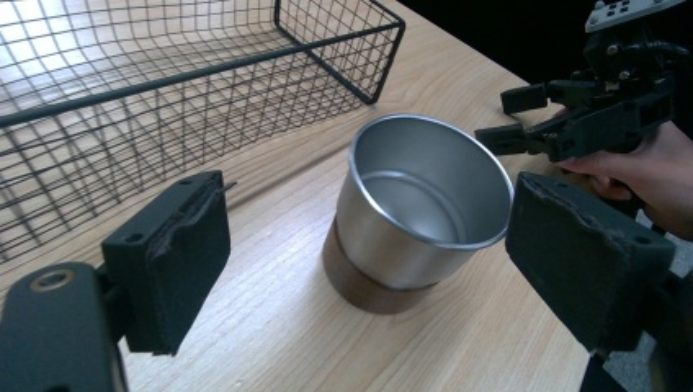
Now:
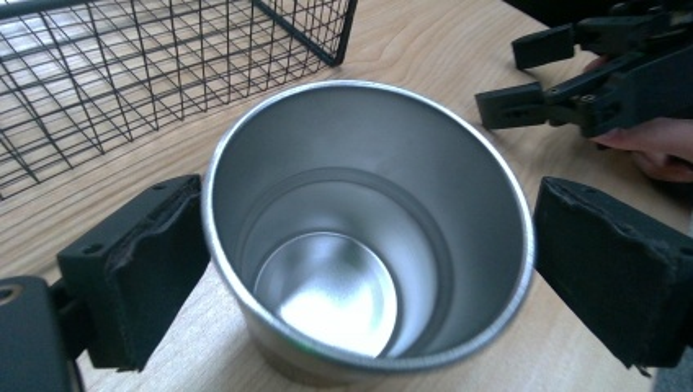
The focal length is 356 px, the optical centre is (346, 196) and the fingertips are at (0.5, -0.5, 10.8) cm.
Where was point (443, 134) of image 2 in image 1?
[466, 147]
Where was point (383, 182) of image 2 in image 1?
[421, 180]
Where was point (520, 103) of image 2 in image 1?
[507, 138]
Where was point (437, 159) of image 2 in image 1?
[461, 162]
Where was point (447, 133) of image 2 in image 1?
[468, 146]
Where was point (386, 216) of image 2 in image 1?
[423, 202]
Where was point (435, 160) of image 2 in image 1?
[459, 163]
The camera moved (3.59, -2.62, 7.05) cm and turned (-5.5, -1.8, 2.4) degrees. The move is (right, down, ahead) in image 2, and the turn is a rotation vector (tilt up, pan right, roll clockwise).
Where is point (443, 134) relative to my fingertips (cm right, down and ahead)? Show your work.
Same point in image 1: (466, 147)
Lens distortion: small
Corrected for the turn = (466, 147) rotated by (5.5, 1.8, -2.4) degrees = (478, 105)
Disparity in x = 478 − 443 = 35 px
Pixels from centre = 478 − 346 = 132 px
Depth = (focal length × move right − pixels from centre × move ahead) / disparity = (356 × 3.59 − 132 × 7.05) / 35 = (1278.04 − 930.6) / 35 = 347.44 / 35 = 9.9 cm
Right of the camera = (x − centre x) × depth / focal length = (443 − 346) × 9.9 / 356 = 2.7 cm
Down from the camera = (y − centre y) × depth / focal length = (134 − 196) × 9.9 / 356 = -1.7 cm
Offset = (right, down, depth) − fingertips = (2.7, -1.7, 9.9) − (0.5, -0.5, 10.8) = (2.2, -1.2, -0.9) cm
Would closing now pinch that exact spot? maybe
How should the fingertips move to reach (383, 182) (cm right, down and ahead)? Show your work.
Same point in image 1: (421, 180)
Lens distortion: small
Corrected for the turn = (421, 180) rotated by (5.5, 1.8, -2.4) degrees = (432, 142)
Disparity in x = 432 − 383 = 49 px
Pixels from centre = 432 − 346 = 86 px
Depth = (focal length × move right − pixels from centre × move ahead) / disparity = (356 × 3.59 − 86 × 7.05) / 49 = (1278.04 − 606.3) / 49 = 671.74 / 49 = 13.7 cm
Right of the camera = (x − centre x) × depth / focal length = (383 − 346) × 13.7 / 356 = 1.4 cm
Down from the camera = (y − centre y) × depth / focal length = (182 − 196) × 13.7 / 356 = -0.5 cm
Offset = (right, down, depth) − fingertips = (1.4, -0.5, 13.7) − (0.5, -0.5, 10.8) = (0.9, 0.0, 2.9) cm
Would closing now pinch that exact spot? no
